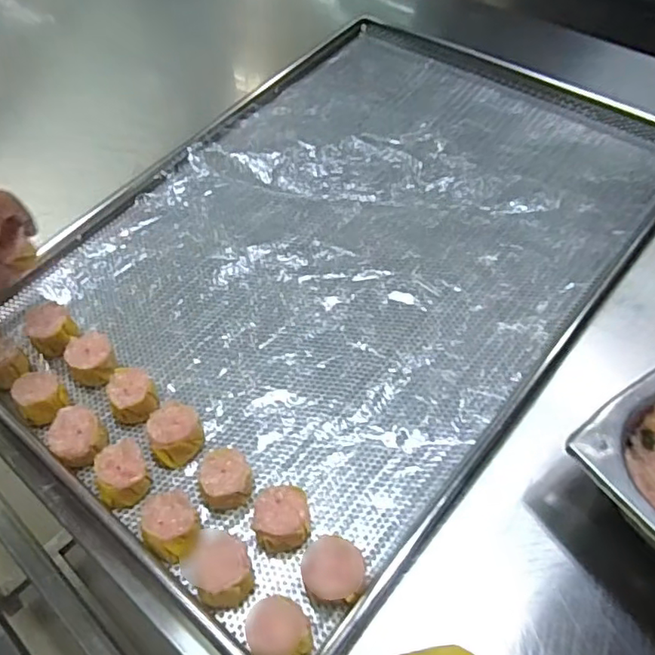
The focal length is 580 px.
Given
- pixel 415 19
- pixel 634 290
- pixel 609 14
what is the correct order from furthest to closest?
pixel 609 14 → pixel 415 19 → pixel 634 290

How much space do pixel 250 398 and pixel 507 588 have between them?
22.9 cm

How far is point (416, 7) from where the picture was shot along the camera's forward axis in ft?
3.888

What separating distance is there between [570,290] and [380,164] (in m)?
0.226

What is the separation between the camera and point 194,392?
0.454 metres

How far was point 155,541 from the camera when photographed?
0.359 m

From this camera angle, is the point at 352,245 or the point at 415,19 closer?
the point at 352,245

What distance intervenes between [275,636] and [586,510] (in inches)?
9.14

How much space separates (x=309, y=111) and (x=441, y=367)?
1.127ft

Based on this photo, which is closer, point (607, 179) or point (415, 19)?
point (607, 179)

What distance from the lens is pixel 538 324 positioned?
0.479 meters

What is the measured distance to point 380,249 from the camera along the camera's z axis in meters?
0.542

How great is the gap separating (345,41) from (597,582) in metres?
0.656

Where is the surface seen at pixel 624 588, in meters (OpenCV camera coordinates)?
(0.190, 0.168, 0.377)

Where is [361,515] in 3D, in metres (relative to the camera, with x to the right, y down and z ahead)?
(0.023, 0.129, 0.393)

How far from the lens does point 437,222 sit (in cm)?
56.0

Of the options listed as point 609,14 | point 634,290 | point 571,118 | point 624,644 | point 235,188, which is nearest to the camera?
point 624,644

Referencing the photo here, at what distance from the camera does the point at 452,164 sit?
23.67 inches

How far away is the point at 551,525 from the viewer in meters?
0.406

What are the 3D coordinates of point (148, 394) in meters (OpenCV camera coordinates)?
(-0.137, 0.051, 0.427)

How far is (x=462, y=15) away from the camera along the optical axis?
1.130 m

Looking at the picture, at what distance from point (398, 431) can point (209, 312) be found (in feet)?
0.644

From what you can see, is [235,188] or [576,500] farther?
[235,188]
